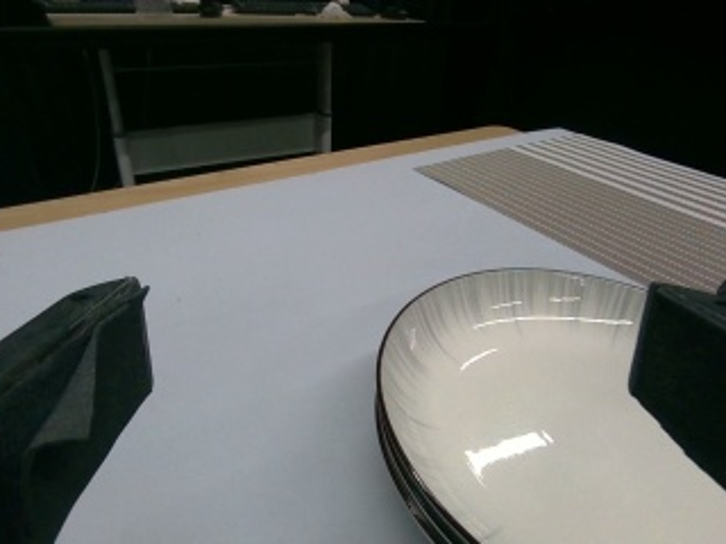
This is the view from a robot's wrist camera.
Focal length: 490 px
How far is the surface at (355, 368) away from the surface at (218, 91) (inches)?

62.7

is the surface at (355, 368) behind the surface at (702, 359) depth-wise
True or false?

True

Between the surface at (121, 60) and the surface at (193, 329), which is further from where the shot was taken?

surface at (121, 60)

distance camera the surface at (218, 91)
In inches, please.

64.3

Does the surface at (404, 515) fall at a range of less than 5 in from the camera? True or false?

False

